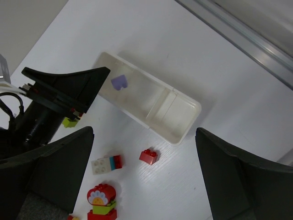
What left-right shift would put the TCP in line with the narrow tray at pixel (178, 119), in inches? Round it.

About 3 in to the right.

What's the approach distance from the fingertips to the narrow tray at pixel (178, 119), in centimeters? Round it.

17 cm in the pointing direction.

